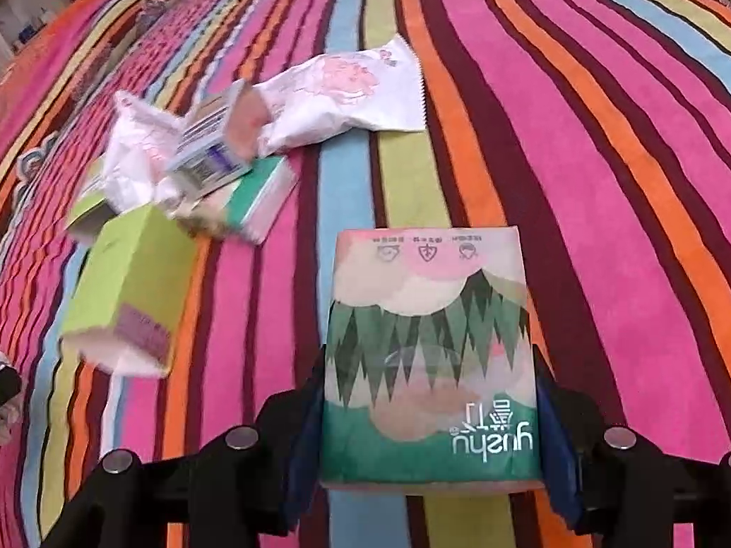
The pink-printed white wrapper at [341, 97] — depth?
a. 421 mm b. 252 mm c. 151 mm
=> b. 252 mm
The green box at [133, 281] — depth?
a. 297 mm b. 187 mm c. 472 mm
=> b. 187 mm
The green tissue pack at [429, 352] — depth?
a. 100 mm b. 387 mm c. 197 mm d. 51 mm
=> a. 100 mm
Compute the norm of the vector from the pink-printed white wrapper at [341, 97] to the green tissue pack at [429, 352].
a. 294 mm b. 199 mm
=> b. 199 mm
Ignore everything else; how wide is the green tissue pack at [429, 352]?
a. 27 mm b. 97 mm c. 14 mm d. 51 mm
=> d. 51 mm
